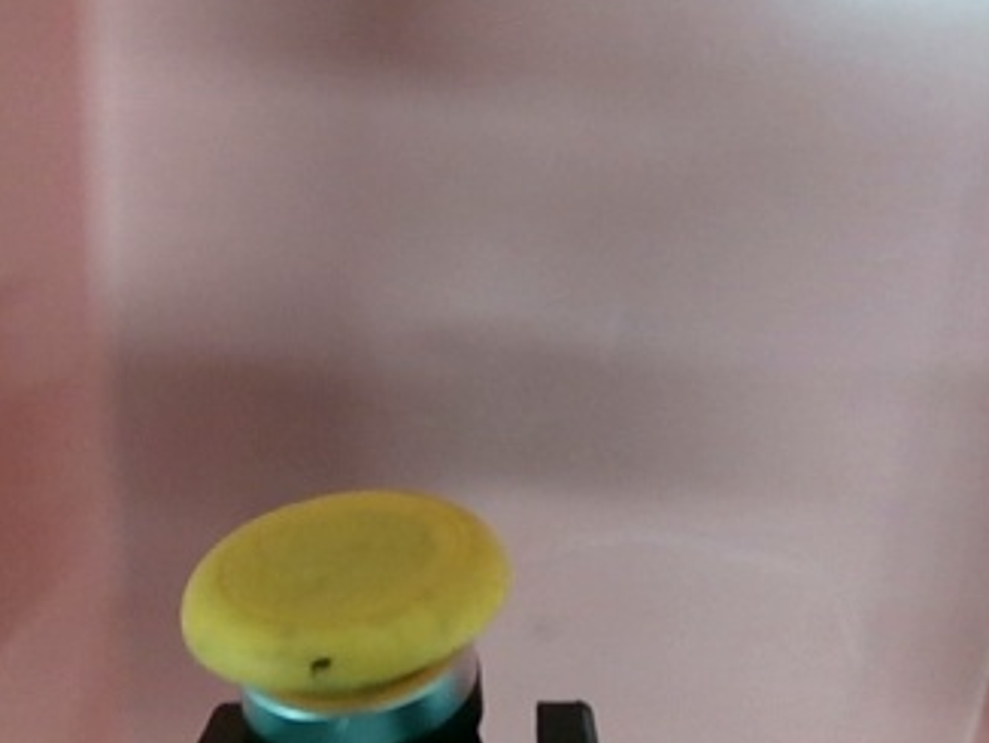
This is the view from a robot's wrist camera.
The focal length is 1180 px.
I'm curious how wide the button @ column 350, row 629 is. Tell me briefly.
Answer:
Roughly 3.8 centimetres.
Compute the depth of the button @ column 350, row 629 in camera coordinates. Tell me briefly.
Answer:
That's 13.2 centimetres.
